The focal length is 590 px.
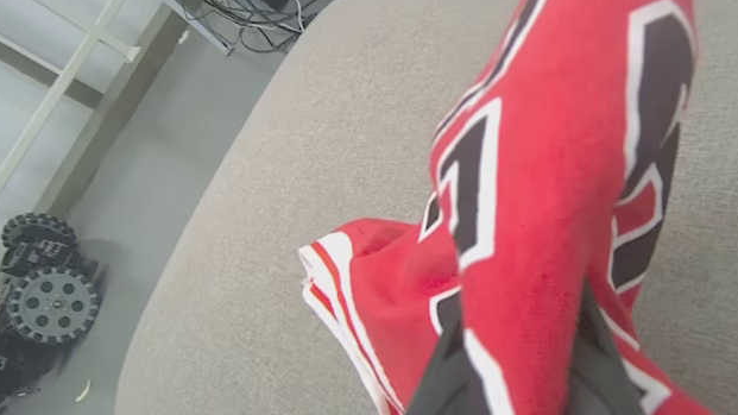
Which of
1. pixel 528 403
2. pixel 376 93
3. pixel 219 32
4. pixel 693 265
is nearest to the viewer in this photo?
pixel 528 403

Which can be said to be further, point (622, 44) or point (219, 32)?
point (219, 32)

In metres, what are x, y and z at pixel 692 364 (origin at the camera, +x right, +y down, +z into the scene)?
(0.108, 0.055, 0.184)

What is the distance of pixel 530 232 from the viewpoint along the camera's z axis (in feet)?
0.224

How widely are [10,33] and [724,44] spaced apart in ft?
7.482

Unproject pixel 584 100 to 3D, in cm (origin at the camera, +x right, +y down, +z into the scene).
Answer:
(2.8, -1.4, 7.3)

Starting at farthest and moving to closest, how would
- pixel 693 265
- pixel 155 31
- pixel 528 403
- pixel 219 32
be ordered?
pixel 155 31 > pixel 219 32 > pixel 693 265 > pixel 528 403

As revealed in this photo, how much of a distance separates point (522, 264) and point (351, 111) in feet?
1.328

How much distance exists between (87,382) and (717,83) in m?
1.624

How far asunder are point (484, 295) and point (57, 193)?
2.332m

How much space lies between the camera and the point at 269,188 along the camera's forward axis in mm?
505

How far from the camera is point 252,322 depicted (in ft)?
1.390

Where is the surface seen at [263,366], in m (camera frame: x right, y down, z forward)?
(-0.061, 0.096, 0.391)

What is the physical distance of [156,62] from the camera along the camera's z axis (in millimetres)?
2182

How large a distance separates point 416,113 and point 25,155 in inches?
82.99

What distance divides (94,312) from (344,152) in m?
1.401

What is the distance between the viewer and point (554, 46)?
0.079 m

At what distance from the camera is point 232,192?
563mm

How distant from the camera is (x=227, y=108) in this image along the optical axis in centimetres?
168.2

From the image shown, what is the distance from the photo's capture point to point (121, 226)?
1851 millimetres

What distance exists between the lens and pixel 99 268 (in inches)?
72.56

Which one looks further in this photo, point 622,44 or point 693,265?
point 693,265
